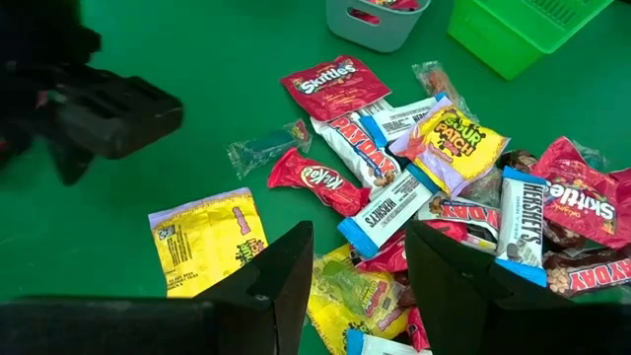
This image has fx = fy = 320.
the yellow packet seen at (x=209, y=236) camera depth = 24.2 centimetres
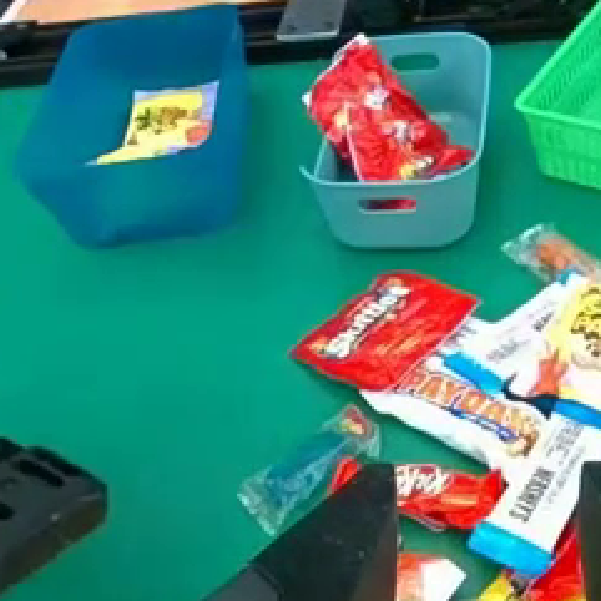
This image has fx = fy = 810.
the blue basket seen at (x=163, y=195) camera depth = 49.7 centimetres
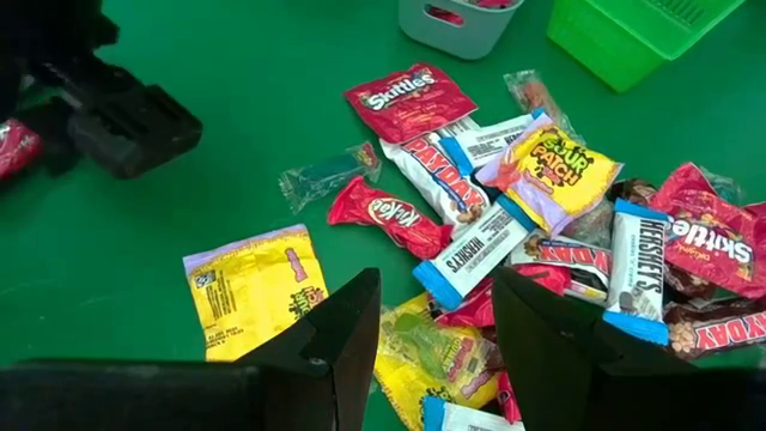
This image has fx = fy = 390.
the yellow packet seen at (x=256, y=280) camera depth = 24.3 centimetres
